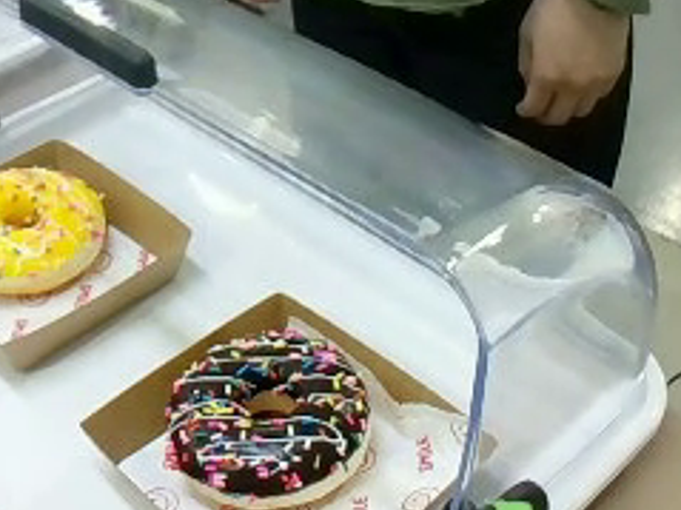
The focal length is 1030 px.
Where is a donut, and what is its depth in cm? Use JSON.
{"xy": [266, 414], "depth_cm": 45.5}
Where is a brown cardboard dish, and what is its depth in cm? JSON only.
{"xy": [132, 215], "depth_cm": 60.3}
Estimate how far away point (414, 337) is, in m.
0.537
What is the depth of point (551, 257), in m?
0.356
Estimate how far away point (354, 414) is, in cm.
45.6
